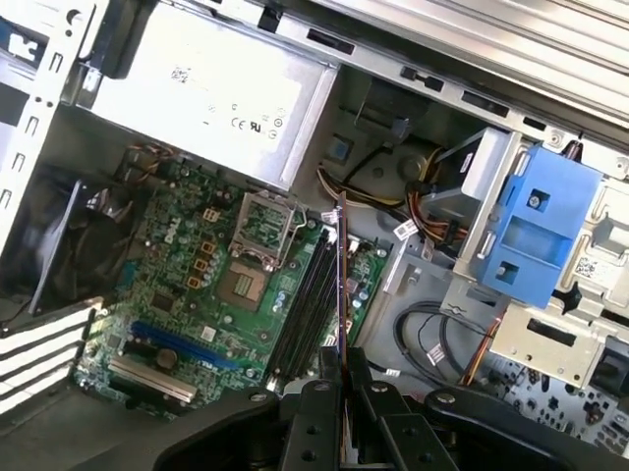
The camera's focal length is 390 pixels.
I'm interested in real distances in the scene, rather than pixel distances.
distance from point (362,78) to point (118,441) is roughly 36 cm
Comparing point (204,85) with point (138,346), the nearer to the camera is point (204,85).
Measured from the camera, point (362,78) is 23 cm away.
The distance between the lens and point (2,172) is 22 cm.
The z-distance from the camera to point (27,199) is 22 cm.
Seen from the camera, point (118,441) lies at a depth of 34 cm.
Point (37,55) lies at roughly 26 cm from the camera.
